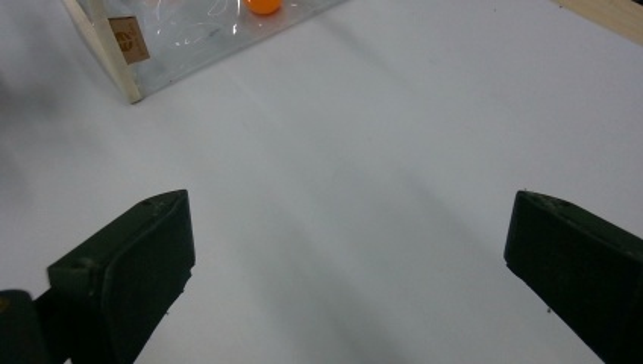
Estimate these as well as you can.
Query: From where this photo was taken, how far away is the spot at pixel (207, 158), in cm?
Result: 22.8 cm.
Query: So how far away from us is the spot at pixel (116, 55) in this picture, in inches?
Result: 9.1 in.
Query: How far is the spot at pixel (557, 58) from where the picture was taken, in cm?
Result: 26.7 cm.
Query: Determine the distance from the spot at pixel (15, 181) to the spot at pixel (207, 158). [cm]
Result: 12.9 cm.
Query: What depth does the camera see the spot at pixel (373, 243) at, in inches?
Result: 7.7 in.
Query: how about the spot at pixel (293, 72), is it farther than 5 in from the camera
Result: Yep.
